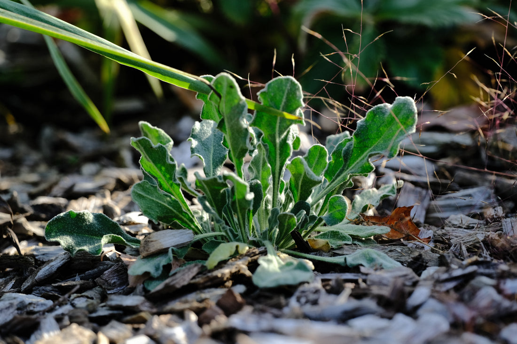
depth of the pale wood shard seen at column 165, row 240
a) 10.6 inches b) 17.0 inches
b)
For the fallen leaf seen at column 397, row 224 and the plant stem seen at column 318, row 257, how much farther from the camera is the first?
a) 0.7 inches b) 4.9 inches c) 1.3 inches d) 2.6 inches
d)
From the camera, how far is the point at column 132, row 227?
a) 42.0 inches b) 20.6 inches
b)
